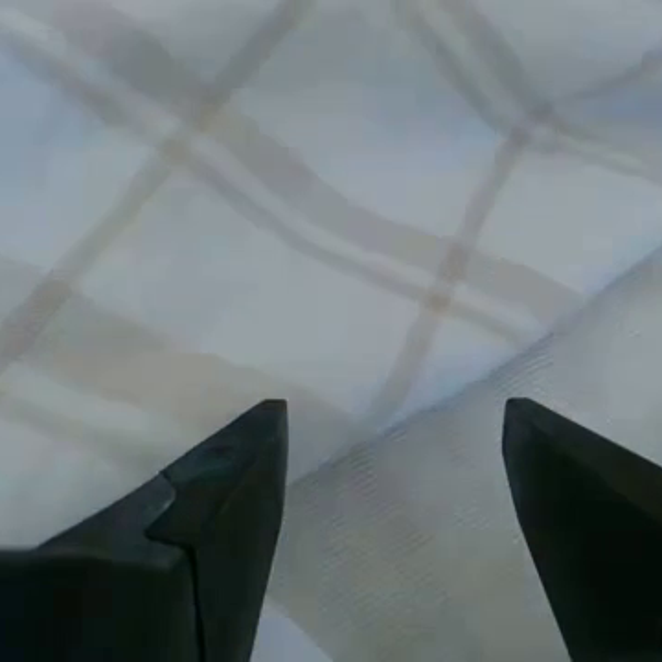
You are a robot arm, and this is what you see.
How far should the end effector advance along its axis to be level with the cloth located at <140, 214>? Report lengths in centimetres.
5.1
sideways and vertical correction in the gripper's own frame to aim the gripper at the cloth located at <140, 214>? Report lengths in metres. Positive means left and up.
[0.060, 0.031]
